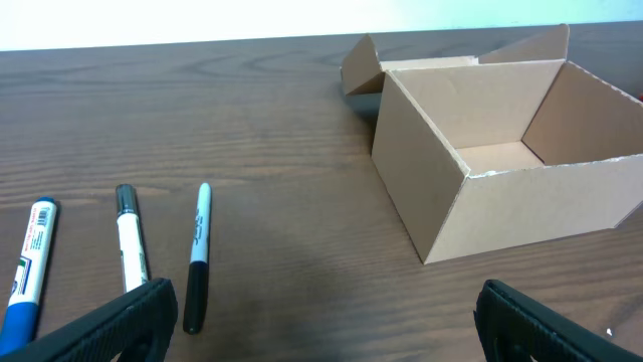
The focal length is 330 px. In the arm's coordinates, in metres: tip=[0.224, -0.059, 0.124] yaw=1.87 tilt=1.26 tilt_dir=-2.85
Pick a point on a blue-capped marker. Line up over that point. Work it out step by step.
Blue-capped marker: at (18, 326)
Where the gripper would land: below the picture
Gap right in the picture ≈ -0.184 m
Gap up in the picture ≈ 0.036 m
Picture right, in the arm's axes = (cos(yaw), sin(yaw)) = (cos(1.87), sin(1.87)) = (-0.295, 0.956)
Picture up, in the arm's axes = (-sin(yaw), cos(yaw)) = (-0.956, -0.295)
Move = gap right · picture right + gap up · picture up = -0.184 · (-0.295, 0.956) + 0.036 · (-0.956, -0.295) = (0.020, -0.187) m
Goal = tip + move = (0.224, -0.059) + (0.020, -0.187) = (0.244, -0.246) m
Distance to move = √(0.020² + (-0.187)²) = 0.188 m
Lined up to begin with (within 0.02 m)? 0.188 ≥ 0.02, so no
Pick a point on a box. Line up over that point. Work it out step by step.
Box: at (507, 145)
Where the gripper would land: below the picture
Gap right in the picture ≈ 0.222 m
Gap up in the picture ≈ 0.260 m
Picture right, in the arm's axes = (cos(yaw), sin(yaw)) = (cos(1.87), sin(1.87)) = (-0.295, 0.956)
Picture up, in the arm's axes = (-sin(yaw), cos(yaw)) = (-0.956, -0.295)
Move = gap right · picture right + gap up · picture up = 0.222 · (-0.295, 0.956) + 0.260 · (-0.956, -0.295) = (-0.314, 0.136) m
Goal = tip + move = (0.224, -0.059) + (-0.314, 0.136) = (-0.090, 0.077) m
Distance to move = √((-0.314)² + 0.136²) = 0.342 m
Lined up to begin with (within 0.02 m)? 0.342 ≥ 0.02, so no
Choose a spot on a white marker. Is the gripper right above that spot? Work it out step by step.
White marker: at (133, 255)
Where the gripper would land: below the picture
Gap right in the picture ≈ -0.134 m
Gap up in the picture ≈ 0.087 m
Picture right, in the arm's axes = (cos(yaw), sin(yaw)) = (cos(1.87), sin(1.87)) = (-0.295, 0.956)
Picture up, in the arm's axes = (-sin(yaw), cos(yaw)) = (-0.956, -0.295)
Move = gap right · picture right + gap up · picture up = -0.134 · (-0.295, 0.956) + 0.087 · (-0.956, -0.295) = (-0.044, -0.154) m
Goal = tip + move = (0.224, -0.059) + (-0.044, -0.154) = (0.180, -0.213) m
Distance to move = √((-0.044)² + (-0.154)²) = 0.160 m
Lined up (within 0.02 m)? 0.160 ≥ 0.02, so no
